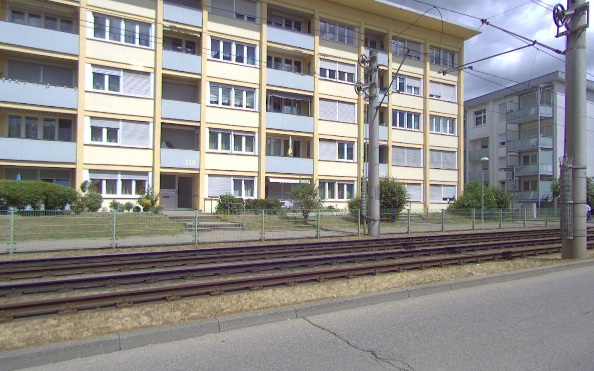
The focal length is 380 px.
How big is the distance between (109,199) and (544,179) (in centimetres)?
4078

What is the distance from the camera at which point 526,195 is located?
40.1 meters

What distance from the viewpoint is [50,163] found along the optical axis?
58.5ft

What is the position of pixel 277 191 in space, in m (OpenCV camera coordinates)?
(-1.33, 0.37, 24.81)

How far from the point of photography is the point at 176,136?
858 inches

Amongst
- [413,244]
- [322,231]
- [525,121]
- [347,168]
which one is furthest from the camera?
[525,121]

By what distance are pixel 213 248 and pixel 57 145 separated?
1210 centimetres

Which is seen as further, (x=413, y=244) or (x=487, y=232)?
(x=487, y=232)

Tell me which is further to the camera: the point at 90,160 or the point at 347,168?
the point at 347,168

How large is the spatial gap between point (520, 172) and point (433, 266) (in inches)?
1594

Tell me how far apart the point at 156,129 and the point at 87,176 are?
4.22 metres

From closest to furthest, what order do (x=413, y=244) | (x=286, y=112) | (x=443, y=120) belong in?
(x=413, y=244)
(x=286, y=112)
(x=443, y=120)

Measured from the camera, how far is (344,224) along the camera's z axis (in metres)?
19.5

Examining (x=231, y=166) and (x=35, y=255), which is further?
(x=231, y=166)

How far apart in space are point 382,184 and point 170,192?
1227cm

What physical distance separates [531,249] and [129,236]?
1296cm

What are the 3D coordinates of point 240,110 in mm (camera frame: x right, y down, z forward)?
(-3471, -4376, 22706)

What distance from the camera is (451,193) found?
31371 millimetres

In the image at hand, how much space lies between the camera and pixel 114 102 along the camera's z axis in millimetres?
19393

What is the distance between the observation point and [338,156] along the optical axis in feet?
86.1

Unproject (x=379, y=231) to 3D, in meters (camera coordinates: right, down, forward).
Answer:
(3.65, 1.96, 16.92)

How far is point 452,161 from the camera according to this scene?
3145cm

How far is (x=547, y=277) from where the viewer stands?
7217mm
